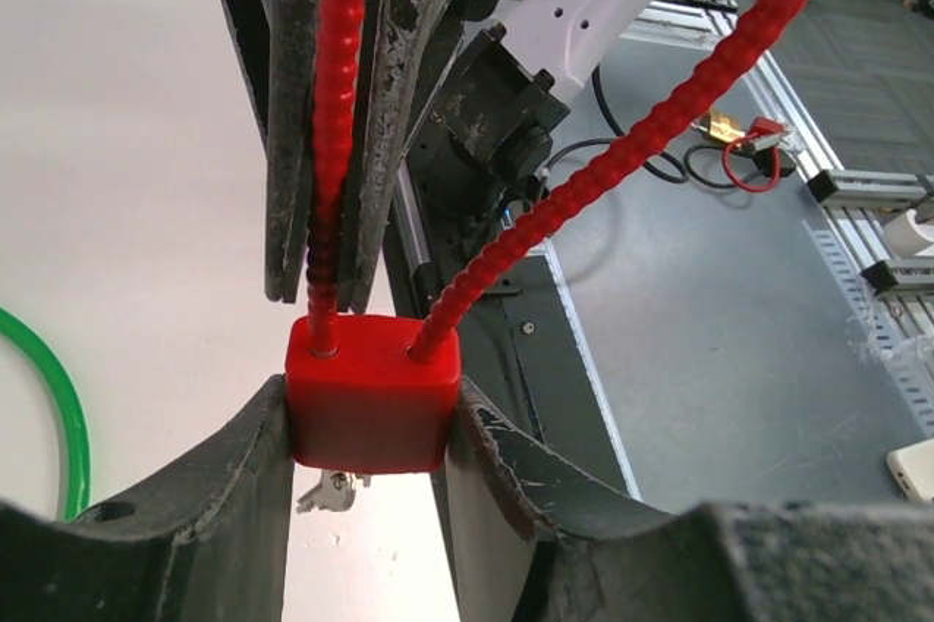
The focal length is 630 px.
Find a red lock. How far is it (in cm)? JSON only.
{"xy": [373, 401], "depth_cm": 11.8}
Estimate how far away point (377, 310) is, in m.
0.476
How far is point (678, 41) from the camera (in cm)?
78.3
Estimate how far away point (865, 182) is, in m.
0.707
